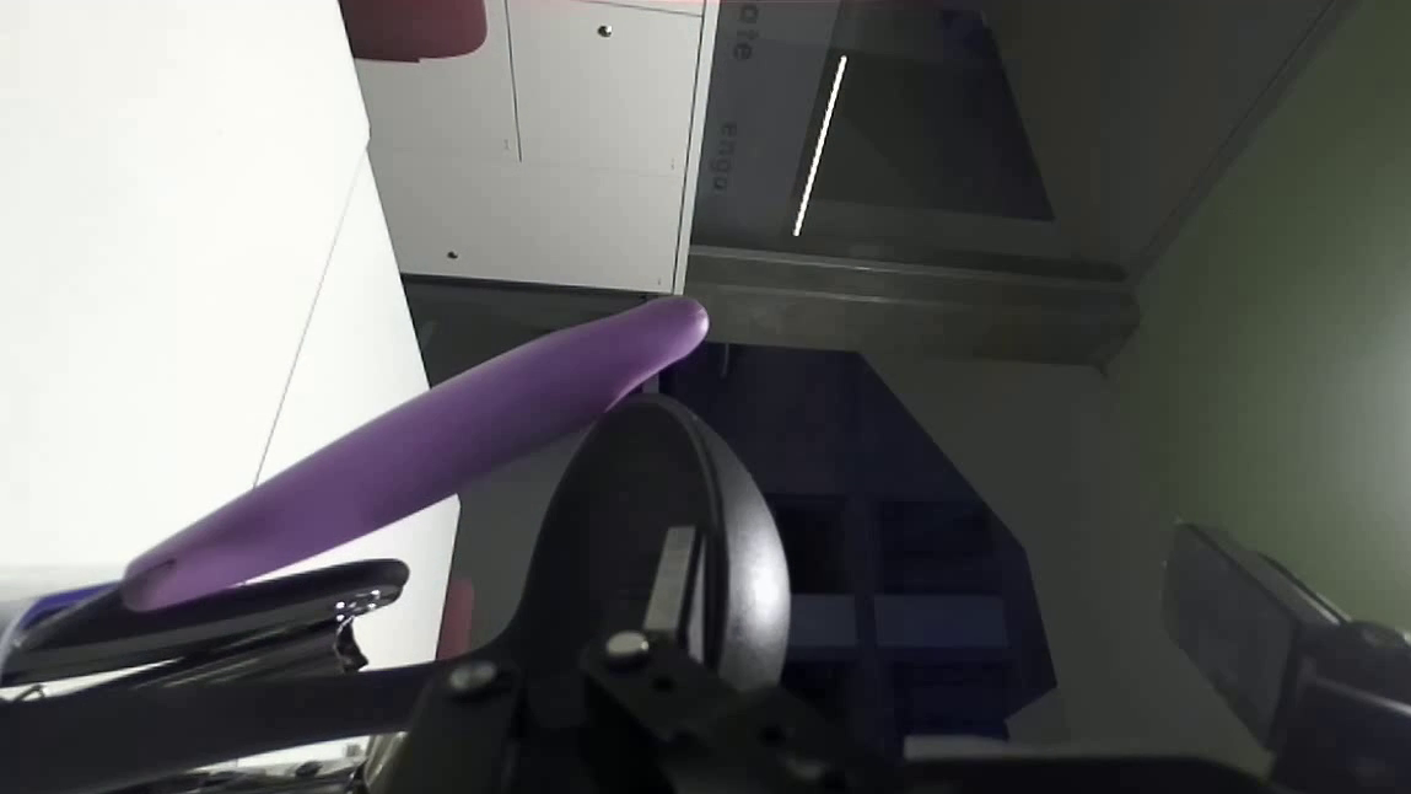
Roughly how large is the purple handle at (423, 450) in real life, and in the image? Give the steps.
Real size ≈ 13.2 cm
Edges: (125, 603), (701, 308)
Apparent size = √((701 − 125)² + (603 − 308)²) = 647 px
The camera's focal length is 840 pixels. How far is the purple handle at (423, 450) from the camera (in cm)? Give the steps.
Depth = focal length × real size ÷ apparent size = 840 × 13.2 ÷ 647 = 17.1 cm
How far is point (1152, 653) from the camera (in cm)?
303.4
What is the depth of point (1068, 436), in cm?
356.8
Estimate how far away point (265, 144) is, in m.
0.623
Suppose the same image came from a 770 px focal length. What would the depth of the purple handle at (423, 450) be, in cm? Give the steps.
Depth = focal length × real size ÷ apparent size = 770 × 13.2 ÷ 647 = 15.7 cm
